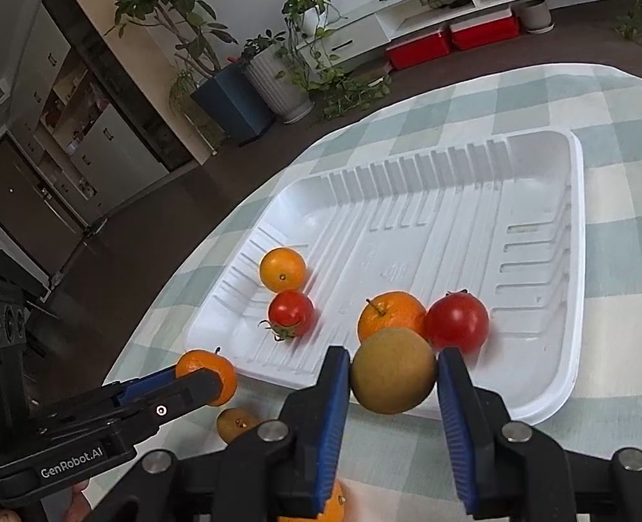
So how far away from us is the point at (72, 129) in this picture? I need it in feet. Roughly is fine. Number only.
12
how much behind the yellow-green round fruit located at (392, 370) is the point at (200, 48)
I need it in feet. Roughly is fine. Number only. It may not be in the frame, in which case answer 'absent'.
7
